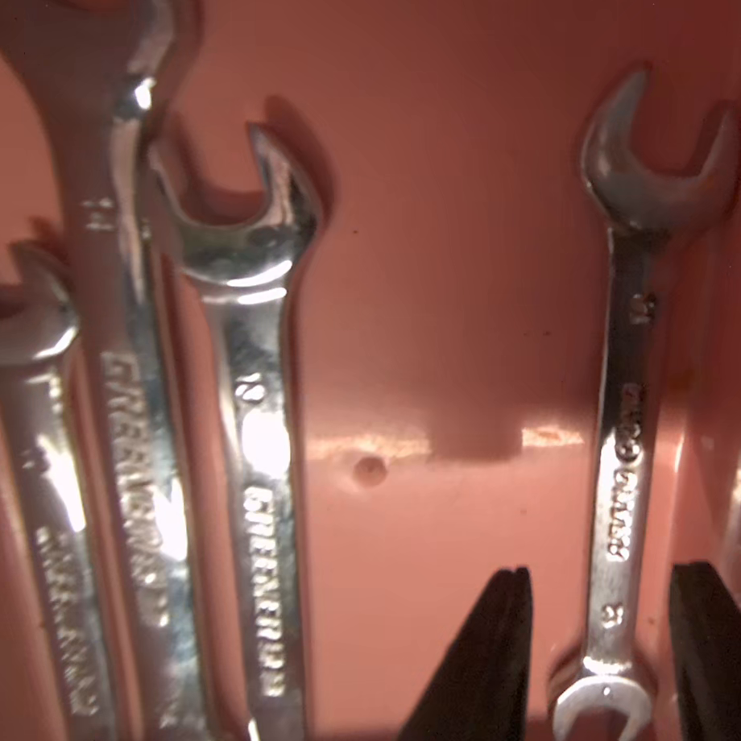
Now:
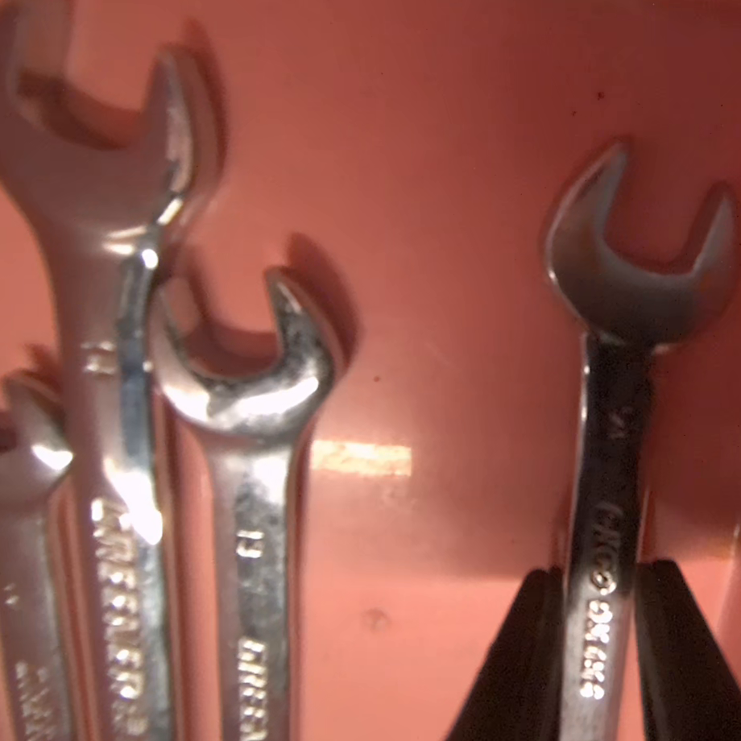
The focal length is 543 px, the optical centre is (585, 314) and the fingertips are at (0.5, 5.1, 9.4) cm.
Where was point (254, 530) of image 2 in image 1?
[252, 376]
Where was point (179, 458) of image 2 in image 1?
[178, 312]
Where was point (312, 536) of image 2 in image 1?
[308, 387]
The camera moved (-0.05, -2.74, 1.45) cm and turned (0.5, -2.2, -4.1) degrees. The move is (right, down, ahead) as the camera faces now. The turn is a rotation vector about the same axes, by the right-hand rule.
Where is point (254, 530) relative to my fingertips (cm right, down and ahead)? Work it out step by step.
Same point in image 1: (252, 376)
Lens distortion: small
Without the rotation = (252, 376) rotated by (-0.5, 2.2, 4.1) degrees = (276, 357)
Disparity in y = 357 - 530 = -173 px
Pixels from centre = 357 - 314 = 43 px
Depth = (focal length × move down - pixels from centre × move ahead) / disparity = (543 × (-2.74) - 43 × 1.45) / (-173) = (-1487.82 - 62.35) / (-173) = -1550.17 / (-173) = 9.0 cm
Right of the camera ≈ -5.5 cm
Down from the camera ≈ 3.3 cm
From the fingertips = (right, down, depth) - fingertips = (-5.5, 3.3, 9.0) - (0.5, 5.1, 9.4) = (-6.0, -1.8, -0.4) cm
Between the fingers? no
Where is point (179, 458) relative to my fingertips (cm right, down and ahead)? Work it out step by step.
Same point in image 1: (178, 312)
Lens distortion: small
Without the rotation = (178, 312) rotated by (-0.5, 2.2, 4.1) degrees = (211, 289)
Disparity in y = 289 - 458 = -169 px
Pixels from centre = 289 - 314 = -25 px
Depth = (focal length × move down - pixels from centre × move ahead) / disparity = (543 × (-2.74) - (-25) × 1.45) / (-169) = (-1487.82 - (-36.25)) / (-169) = -1451.57 / (-169) = 8.6 cm
Right of the camera ≈ -6.4 cm
Down from the camera ≈ 2.1 cm
From the fingertips = (right, down, depth) - fingertips = (-6.4, 2.1, 8.6) - (0.5, 5.1, 9.4) = (-6.9, -3.0, -0.8) cm
Between the fingers? no
